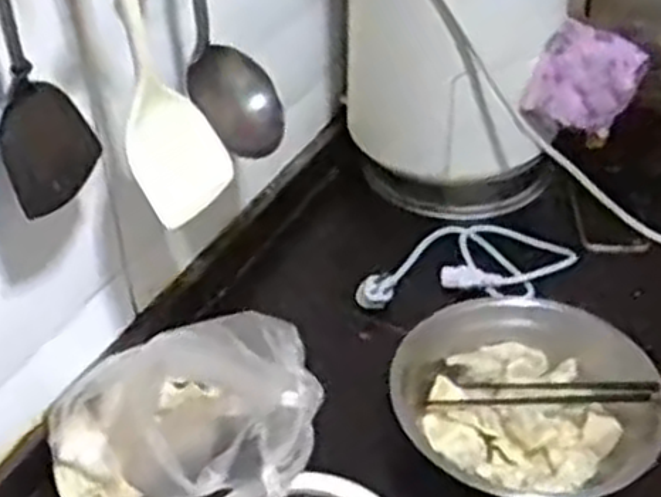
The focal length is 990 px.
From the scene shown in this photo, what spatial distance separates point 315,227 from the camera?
131.4 cm

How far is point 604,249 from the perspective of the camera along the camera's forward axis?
3.825ft

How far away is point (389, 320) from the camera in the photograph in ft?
3.618

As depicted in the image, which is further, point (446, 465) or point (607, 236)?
point (607, 236)

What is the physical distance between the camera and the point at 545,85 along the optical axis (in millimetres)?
1112

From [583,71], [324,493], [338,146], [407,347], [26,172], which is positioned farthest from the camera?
[338,146]

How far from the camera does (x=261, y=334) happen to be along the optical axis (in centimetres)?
85.8

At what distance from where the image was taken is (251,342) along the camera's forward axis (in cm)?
85.5

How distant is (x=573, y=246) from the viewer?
1.170 m

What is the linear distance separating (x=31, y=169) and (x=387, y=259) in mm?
678

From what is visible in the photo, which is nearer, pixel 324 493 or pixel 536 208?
pixel 324 493

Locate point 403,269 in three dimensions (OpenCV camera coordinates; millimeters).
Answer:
(81, 23, 1112)

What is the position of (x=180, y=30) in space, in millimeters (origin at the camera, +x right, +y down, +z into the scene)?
(-133, -194, 880)

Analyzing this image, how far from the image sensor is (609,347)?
0.972 meters

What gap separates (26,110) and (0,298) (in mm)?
179

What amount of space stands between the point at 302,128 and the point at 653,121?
453 millimetres

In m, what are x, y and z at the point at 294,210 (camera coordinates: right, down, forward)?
(-0.048, -0.049, 1.304)

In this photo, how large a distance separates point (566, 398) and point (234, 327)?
1.040ft

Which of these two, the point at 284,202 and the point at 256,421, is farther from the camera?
the point at 284,202

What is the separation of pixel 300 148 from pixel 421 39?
23.9cm

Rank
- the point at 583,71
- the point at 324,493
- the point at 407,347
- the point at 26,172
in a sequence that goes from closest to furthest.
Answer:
the point at 26,172 < the point at 324,493 < the point at 407,347 < the point at 583,71

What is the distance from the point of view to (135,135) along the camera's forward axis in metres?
0.765

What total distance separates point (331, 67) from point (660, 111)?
0.427 m
